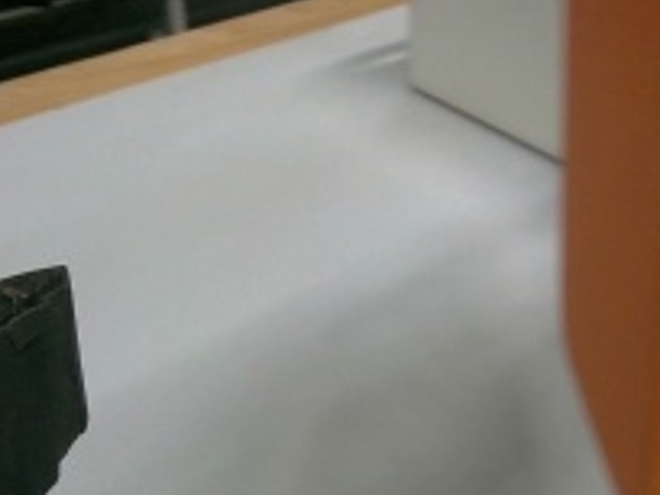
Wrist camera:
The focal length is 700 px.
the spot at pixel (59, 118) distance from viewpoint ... 42.2 centimetres
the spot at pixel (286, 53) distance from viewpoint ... 49.4 centimetres
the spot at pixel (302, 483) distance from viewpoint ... 23.2 centimetres
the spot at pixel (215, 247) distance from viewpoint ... 32.8 centimetres
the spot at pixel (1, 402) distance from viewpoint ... 7.4 centimetres
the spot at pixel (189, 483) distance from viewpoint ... 23.2 centimetres
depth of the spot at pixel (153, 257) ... 32.2 centimetres
